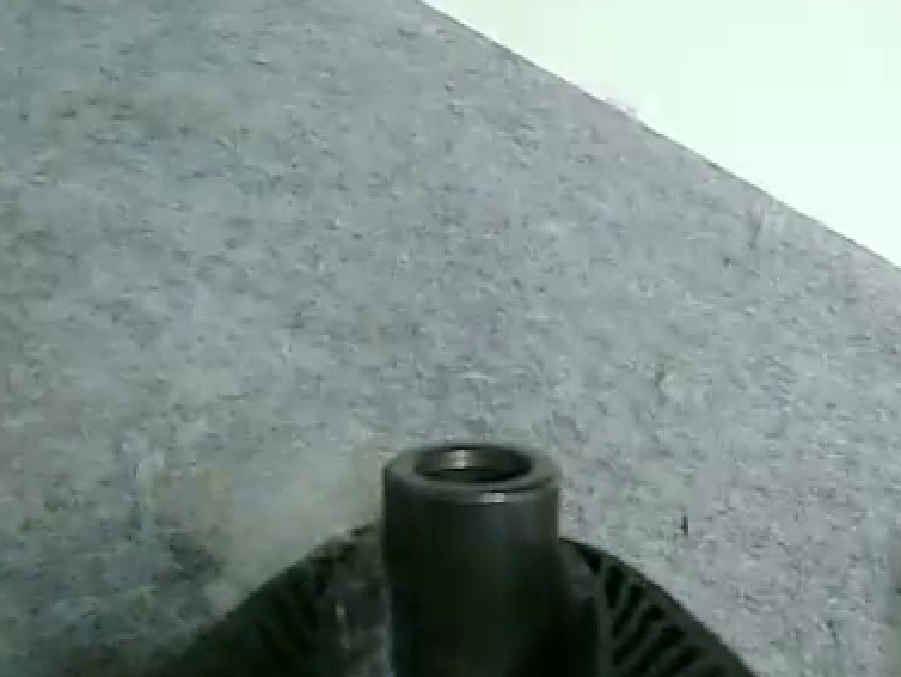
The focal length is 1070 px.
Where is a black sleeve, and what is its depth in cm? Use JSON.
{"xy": [469, 618], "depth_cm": 11.0}
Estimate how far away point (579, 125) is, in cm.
45.7
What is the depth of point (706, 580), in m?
0.281
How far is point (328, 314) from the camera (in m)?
0.313
